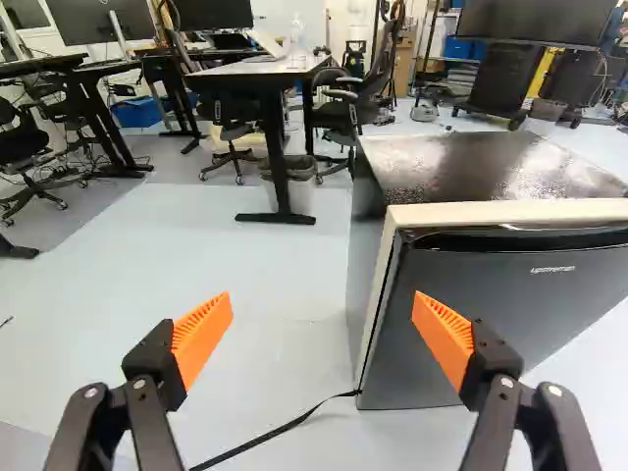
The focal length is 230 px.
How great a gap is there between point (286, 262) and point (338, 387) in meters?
0.70

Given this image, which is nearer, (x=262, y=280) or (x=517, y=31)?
(x=262, y=280)

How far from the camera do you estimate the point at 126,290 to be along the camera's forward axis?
4.072ft

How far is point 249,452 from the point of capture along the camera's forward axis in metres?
0.74

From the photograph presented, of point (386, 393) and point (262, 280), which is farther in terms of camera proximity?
point (262, 280)

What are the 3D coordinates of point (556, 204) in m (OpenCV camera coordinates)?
(0.356, -0.062, 0.351)

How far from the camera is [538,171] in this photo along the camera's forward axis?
43.3 cm

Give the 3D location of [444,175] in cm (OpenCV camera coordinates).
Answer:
(22.2, -12.8, 42.9)

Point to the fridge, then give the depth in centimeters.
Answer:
[471, 167], 44.9 centimeters

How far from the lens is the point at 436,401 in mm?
777

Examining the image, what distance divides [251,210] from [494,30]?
395.7cm

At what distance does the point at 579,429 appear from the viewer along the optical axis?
8.3 centimetres

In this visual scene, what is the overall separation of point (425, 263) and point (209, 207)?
6.067ft

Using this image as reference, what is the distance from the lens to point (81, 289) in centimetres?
125.3

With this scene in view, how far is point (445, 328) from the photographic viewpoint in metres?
0.14

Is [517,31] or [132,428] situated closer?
[132,428]

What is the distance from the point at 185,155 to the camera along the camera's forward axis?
2682 mm

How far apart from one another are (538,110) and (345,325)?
12.890 feet
